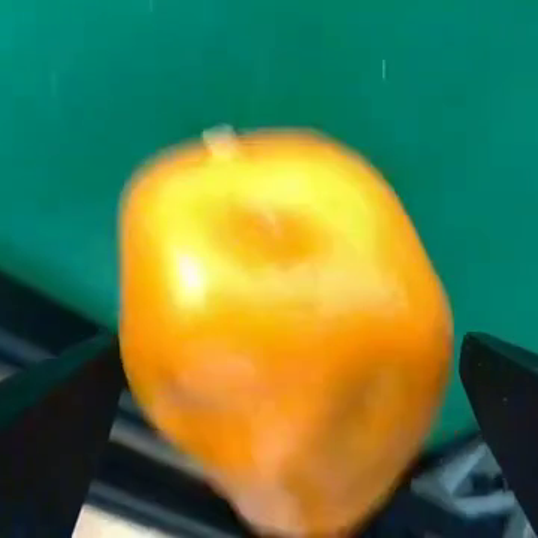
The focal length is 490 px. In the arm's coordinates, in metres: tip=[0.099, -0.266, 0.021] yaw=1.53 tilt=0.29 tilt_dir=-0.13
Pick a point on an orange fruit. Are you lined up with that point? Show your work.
Orange fruit: pixel (286, 329)
Where the gripper would land: (298, 358)
Gap right in the image ≈ -0.005 m
Gap up in the image ≈ 0.023 m
Image right, in the arm's axes = (cos(yaw), sin(yaw)) = (cos(1.53), sin(1.53)) = (0.041, 0.999)
Image up, in the arm's axes = (-sin(yaw), cos(yaw)) = (-0.999, 0.041)
Move = gap right × image right + gap up × image up = -0.005 × (0.041, 0.999) + 0.023 × (-0.999, 0.041) = (-0.023, -0.004) m
Target = tip + move = (0.099, -0.266) + (-0.023, -0.004) = (0.076, -0.270) m
Distance to move = √((-0.023)² + (-0.004)²) = 0.023 m
Lined up (within 0.02 m)? 0.023 ≥ 0.02, so no
